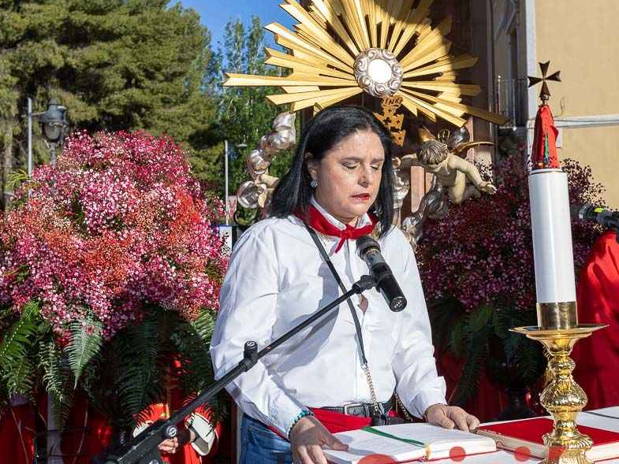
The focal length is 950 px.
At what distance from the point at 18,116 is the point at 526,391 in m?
26.2

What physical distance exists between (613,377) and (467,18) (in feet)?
11.6

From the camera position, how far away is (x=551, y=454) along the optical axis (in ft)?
5.16

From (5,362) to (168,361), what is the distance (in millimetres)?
617

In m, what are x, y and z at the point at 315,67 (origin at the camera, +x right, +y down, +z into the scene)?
(0.04, -0.92, 5.27)

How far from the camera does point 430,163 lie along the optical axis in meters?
5.08

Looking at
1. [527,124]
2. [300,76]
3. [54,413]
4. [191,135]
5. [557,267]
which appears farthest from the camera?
[191,135]

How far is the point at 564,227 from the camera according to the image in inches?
62.4

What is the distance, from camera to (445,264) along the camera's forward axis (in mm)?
4203

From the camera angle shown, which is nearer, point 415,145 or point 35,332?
point 35,332

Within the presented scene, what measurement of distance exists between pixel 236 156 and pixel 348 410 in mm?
28483

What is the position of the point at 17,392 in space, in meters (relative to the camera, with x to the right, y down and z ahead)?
(-1.16, 0.64, 3.85)

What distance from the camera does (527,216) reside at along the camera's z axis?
410 centimetres

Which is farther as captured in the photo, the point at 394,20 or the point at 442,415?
the point at 394,20

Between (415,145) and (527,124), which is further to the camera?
(527,124)

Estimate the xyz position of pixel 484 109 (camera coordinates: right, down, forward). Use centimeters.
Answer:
(110, -77, 590)

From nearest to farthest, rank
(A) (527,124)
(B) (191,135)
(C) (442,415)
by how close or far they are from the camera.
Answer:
(C) (442,415) → (A) (527,124) → (B) (191,135)

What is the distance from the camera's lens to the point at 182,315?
3.80 meters

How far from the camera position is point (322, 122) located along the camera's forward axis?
8.18ft

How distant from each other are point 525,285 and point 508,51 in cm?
1727

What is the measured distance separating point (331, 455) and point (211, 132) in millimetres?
28547

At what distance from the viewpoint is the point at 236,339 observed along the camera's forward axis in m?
2.27

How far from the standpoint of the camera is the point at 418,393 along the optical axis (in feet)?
8.03
